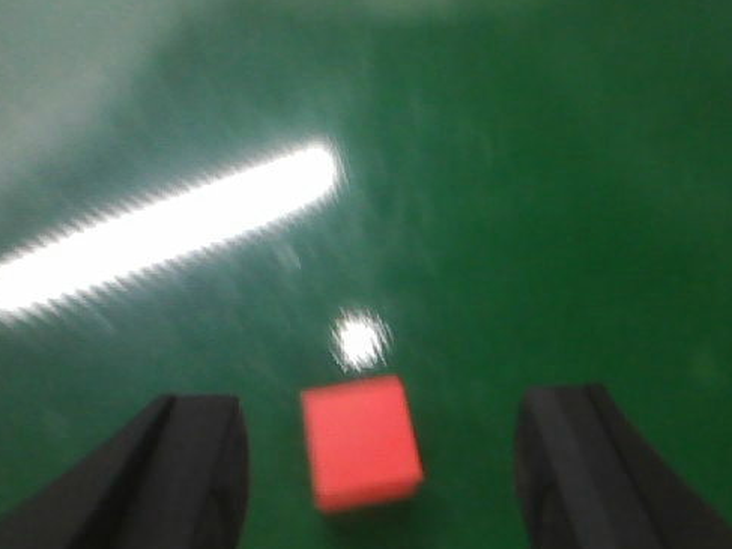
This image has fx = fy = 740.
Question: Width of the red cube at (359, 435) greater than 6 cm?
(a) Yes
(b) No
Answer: (b)

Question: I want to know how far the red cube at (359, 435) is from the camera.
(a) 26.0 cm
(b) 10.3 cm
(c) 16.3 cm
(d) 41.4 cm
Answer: (a)

